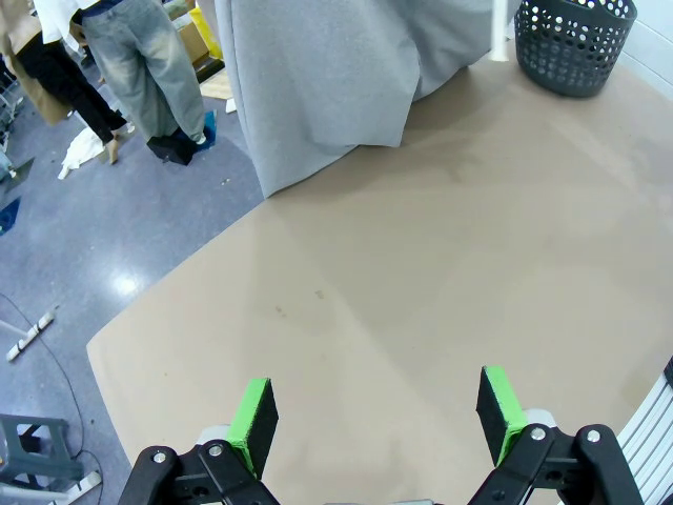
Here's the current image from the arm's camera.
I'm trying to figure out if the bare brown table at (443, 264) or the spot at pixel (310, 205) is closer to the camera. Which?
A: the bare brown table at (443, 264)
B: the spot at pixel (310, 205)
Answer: A
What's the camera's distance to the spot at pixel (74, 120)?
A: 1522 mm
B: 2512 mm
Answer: B
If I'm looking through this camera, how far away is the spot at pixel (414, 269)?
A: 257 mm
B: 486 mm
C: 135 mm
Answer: B
